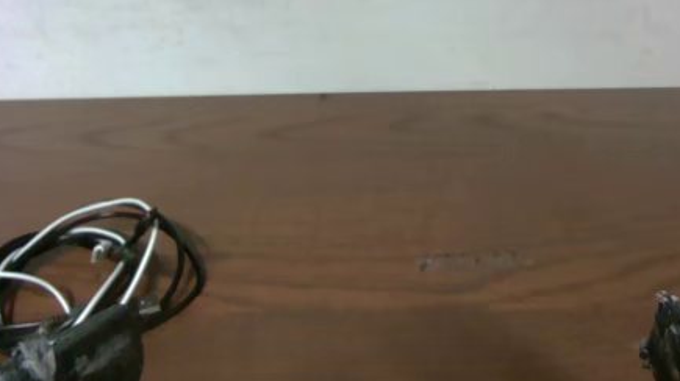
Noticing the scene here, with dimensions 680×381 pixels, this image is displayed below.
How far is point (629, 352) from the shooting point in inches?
11.07

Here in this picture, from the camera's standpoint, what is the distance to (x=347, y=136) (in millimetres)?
525

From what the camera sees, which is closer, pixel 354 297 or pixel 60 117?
pixel 354 297

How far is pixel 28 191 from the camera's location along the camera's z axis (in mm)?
479

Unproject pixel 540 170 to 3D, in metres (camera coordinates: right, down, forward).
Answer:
(0.182, -0.018, 0.445)

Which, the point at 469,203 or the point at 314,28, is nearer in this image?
the point at 469,203

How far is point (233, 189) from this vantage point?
1.498ft

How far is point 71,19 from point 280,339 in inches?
19.18

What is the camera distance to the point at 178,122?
0.58m

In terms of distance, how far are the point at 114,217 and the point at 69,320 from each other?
0.369 feet

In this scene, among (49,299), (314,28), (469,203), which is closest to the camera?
(49,299)

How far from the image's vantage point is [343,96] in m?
0.61

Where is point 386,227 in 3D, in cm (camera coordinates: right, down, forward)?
(3.7, 2.8, 39.5)

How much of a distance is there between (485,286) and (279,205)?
184 mm

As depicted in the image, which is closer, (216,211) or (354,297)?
(354,297)

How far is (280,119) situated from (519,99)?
0.909 ft

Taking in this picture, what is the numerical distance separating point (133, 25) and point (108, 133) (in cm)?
13.1

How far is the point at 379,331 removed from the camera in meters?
0.31

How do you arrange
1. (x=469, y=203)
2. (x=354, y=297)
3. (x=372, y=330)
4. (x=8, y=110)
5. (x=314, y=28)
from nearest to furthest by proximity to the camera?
(x=372, y=330)
(x=354, y=297)
(x=469, y=203)
(x=314, y=28)
(x=8, y=110)

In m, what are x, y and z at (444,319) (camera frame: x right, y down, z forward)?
(0.066, 0.080, 0.314)

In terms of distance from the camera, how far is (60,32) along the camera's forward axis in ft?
2.00

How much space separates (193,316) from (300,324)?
0.07 meters

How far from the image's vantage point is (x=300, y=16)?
57.1cm
